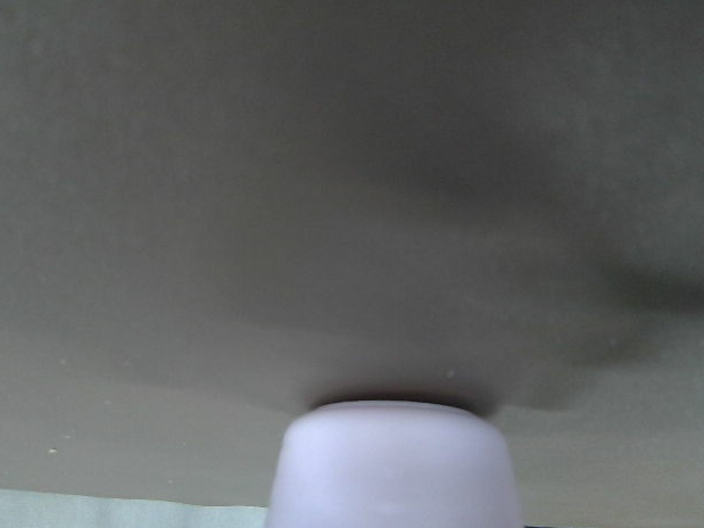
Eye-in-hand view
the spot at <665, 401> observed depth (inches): 5
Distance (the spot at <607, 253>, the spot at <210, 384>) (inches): 4
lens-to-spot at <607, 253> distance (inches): 3
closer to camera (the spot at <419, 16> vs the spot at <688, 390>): spot at <419, 16>
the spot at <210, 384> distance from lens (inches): 5
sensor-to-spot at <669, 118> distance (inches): 2
